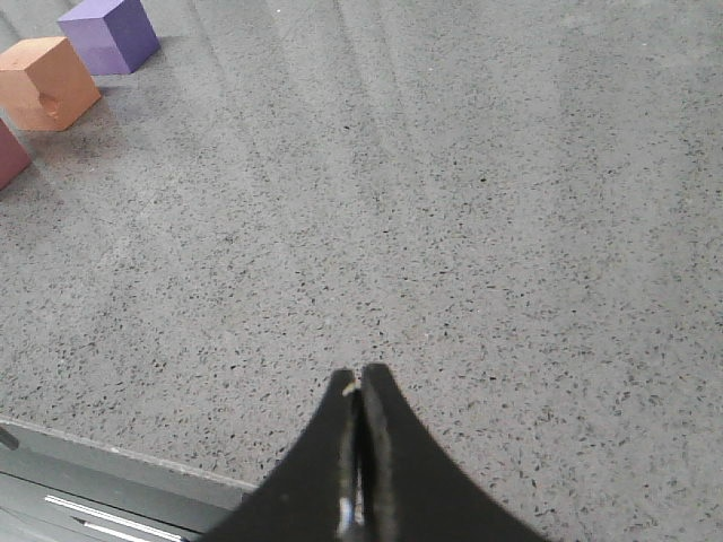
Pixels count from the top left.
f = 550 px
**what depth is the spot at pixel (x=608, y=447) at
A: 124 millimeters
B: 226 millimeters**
B: 226 millimeters

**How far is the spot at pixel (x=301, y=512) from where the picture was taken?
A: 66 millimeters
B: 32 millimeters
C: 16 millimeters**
A: 66 millimeters

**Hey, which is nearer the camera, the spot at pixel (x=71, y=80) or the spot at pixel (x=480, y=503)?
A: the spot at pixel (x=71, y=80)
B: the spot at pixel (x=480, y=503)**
B: the spot at pixel (x=480, y=503)

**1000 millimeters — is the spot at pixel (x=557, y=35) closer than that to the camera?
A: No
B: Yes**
B: Yes

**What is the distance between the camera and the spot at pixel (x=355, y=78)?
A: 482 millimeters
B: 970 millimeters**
A: 482 millimeters

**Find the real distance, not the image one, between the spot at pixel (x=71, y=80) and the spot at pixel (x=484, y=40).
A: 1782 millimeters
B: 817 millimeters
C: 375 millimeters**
C: 375 millimeters

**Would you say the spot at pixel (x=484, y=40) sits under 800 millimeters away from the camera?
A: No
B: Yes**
B: Yes

